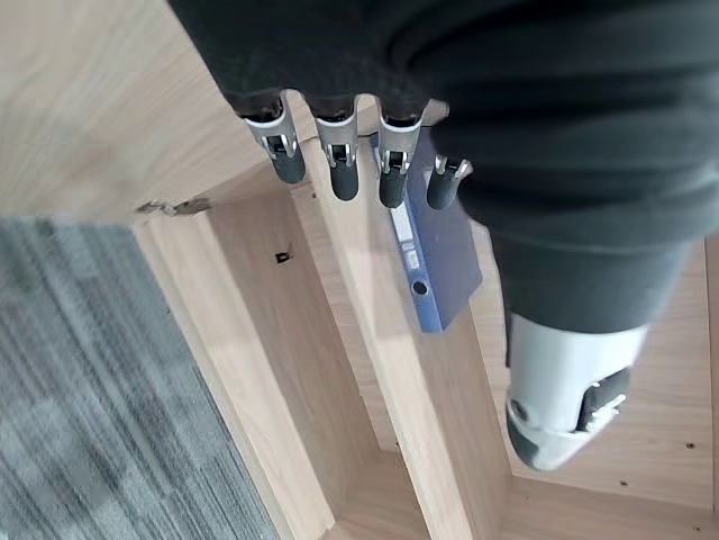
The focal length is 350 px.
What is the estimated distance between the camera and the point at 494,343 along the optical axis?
2.250ft

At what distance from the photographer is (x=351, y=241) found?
403 mm

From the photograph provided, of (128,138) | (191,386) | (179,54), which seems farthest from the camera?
(191,386)

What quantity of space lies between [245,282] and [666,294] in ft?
2.20

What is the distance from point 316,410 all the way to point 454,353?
1.221 feet

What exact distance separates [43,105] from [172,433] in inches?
21.57

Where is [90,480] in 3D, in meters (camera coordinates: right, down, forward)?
(-0.410, 0.287, 0.528)

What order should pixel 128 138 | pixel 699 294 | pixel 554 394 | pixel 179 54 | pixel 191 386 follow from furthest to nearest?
pixel 191 386
pixel 699 294
pixel 128 138
pixel 179 54
pixel 554 394

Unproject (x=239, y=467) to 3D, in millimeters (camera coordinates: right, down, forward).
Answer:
(-255, 365, 724)

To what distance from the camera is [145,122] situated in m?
0.30

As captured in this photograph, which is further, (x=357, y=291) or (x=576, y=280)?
(x=357, y=291)

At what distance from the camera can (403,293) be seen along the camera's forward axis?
484 millimetres

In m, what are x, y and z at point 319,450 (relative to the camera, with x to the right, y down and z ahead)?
(-0.102, 0.365, 0.799)

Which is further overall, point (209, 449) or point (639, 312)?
point (209, 449)

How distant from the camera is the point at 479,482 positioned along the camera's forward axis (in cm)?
63.0

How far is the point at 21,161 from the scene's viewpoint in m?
0.33

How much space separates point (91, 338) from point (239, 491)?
16.29 inches

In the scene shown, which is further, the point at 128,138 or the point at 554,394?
the point at 128,138

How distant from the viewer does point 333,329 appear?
2.835 feet

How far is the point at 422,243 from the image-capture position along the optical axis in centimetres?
47.8

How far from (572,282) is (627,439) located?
0.78 m

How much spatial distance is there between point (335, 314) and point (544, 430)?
784 mm

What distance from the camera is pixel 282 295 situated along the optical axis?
29.27 inches
